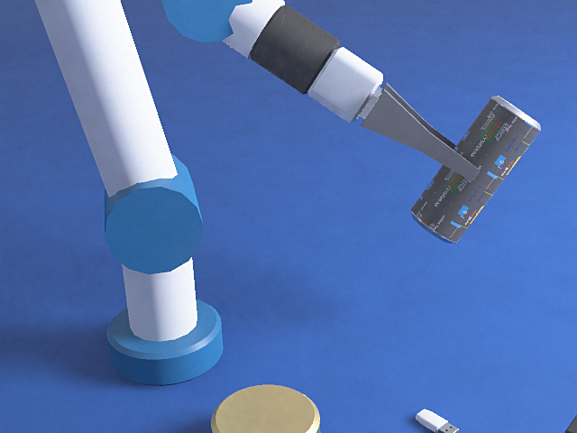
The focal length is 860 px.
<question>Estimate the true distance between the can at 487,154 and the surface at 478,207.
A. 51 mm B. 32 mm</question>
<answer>A.</answer>
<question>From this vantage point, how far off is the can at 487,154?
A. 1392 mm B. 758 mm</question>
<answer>B.</answer>
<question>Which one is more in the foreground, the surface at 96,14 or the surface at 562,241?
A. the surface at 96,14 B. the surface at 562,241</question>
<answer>A.</answer>
